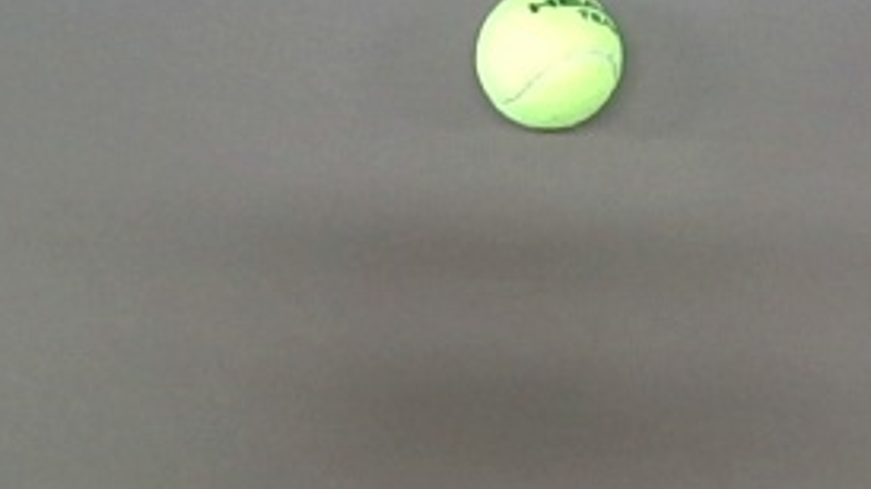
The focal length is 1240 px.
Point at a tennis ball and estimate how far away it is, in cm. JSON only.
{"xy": [551, 55], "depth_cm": 53.7}
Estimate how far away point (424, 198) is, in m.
0.608
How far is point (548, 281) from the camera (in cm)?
61.5
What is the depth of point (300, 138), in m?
0.602
